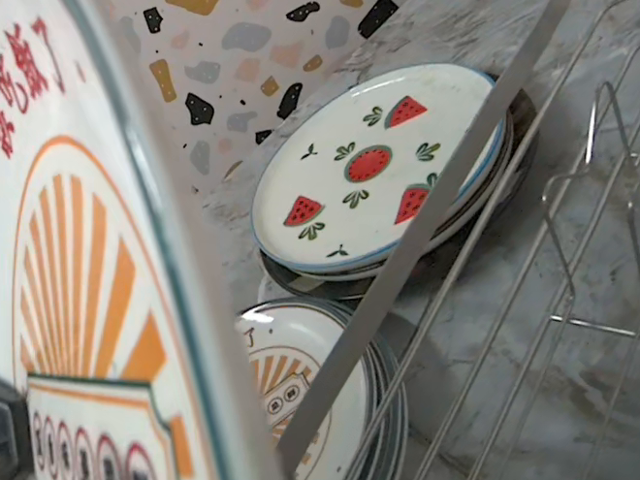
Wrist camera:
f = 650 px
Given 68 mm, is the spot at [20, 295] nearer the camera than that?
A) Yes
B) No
B
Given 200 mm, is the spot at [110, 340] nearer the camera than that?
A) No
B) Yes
B
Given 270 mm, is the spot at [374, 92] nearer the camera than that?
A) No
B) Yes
A
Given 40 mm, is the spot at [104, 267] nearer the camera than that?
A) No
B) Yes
A
